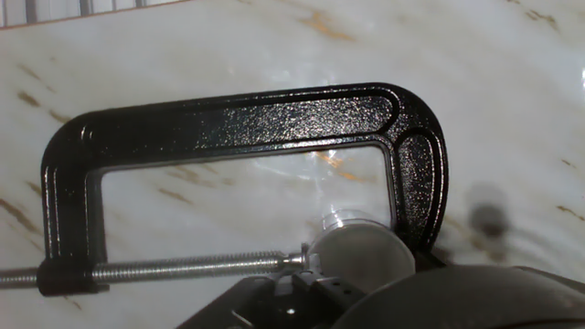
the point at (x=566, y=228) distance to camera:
0.305 meters
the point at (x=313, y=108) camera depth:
0.302 meters
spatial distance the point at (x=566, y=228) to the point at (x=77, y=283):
0.356 meters
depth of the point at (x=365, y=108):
0.300 meters
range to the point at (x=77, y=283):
0.295 meters
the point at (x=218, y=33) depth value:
0.320 meters
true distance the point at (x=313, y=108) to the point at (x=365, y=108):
0.038 meters
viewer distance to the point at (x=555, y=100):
0.307 meters
